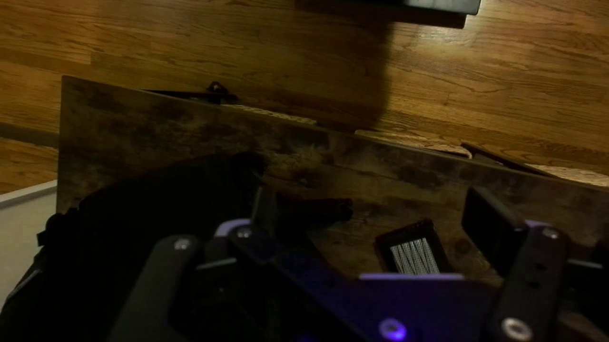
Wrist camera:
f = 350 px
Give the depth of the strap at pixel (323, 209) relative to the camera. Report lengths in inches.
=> Approx. 20.9 in
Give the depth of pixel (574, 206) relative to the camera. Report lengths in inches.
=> Approx. 20.6 in
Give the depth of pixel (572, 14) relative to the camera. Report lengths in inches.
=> Approx. 45.4 in
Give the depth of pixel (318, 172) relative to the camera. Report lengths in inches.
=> Approx. 22.2 in
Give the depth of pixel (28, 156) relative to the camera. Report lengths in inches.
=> Approx. 60.3 in
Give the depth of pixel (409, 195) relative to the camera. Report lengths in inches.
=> Approx. 21.6 in
